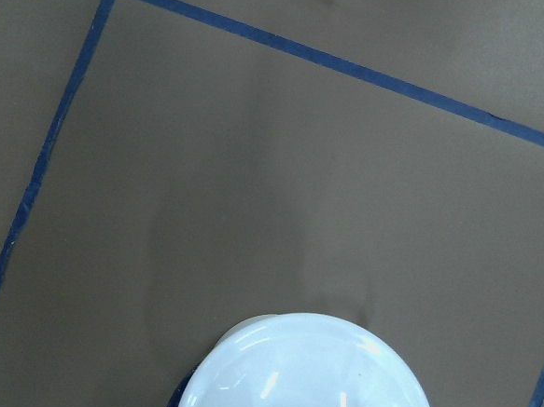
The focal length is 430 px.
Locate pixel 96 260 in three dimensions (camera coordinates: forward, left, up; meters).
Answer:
(0.320, 0.130, -0.042)

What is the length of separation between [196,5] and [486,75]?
0.223m

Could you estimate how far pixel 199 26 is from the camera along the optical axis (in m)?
0.330

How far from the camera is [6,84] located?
33.1 cm

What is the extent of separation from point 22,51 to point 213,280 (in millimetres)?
227

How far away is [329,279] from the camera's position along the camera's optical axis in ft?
1.036

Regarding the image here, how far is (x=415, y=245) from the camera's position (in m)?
0.316

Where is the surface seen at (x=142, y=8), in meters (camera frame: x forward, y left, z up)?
(0.332, 0.098, 0.148)

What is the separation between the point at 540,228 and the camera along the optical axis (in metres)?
0.315

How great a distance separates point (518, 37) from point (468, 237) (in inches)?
6.09

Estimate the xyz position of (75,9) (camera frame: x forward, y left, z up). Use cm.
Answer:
(33.3, 15.0, 14.8)

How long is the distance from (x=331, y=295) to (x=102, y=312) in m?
0.169

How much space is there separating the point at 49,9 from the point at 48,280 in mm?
206

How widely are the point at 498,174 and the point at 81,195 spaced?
30.9cm

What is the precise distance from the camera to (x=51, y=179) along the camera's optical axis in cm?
32.5

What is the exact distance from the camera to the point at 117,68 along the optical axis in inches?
12.97

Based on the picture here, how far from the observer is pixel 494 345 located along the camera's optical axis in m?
0.311

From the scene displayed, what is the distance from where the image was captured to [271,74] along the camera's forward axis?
0.326 meters
